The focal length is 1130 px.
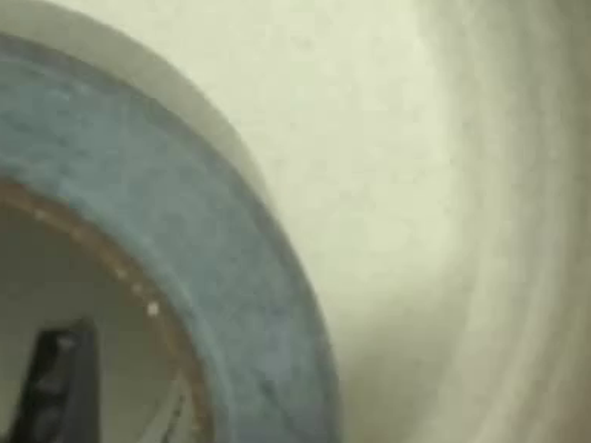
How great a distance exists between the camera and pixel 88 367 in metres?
0.14

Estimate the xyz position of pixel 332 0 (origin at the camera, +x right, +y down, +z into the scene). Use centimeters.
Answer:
(0.6, -3.7, 19.1)

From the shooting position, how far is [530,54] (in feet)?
0.64

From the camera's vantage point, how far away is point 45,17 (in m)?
0.18

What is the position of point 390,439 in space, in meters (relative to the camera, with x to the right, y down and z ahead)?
(0.017, 0.041, 0.215)

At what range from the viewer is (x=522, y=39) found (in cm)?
19.3

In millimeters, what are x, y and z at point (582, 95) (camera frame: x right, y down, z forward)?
(47, -21, 193)

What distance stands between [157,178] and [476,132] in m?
0.08

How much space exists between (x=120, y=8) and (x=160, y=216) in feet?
0.20

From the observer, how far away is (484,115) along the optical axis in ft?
0.65

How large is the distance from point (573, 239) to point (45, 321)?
9.3cm

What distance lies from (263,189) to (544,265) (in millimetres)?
51

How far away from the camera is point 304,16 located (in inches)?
7.53

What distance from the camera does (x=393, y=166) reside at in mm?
201

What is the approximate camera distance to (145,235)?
0.14m

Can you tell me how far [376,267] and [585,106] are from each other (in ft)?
0.15

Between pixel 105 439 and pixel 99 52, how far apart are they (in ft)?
0.22

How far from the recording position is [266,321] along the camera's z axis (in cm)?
14.7
